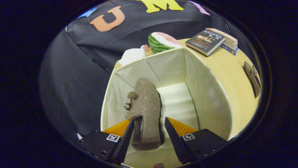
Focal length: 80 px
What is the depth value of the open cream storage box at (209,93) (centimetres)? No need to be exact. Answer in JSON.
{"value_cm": 9}

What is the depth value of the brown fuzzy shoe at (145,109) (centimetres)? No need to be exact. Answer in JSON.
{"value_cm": 12}

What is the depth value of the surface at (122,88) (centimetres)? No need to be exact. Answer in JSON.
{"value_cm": 20}

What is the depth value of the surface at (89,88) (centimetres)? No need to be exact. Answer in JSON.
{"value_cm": 59}

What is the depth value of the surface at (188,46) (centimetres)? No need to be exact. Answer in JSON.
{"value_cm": 37}

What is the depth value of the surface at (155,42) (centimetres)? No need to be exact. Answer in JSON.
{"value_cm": 29}

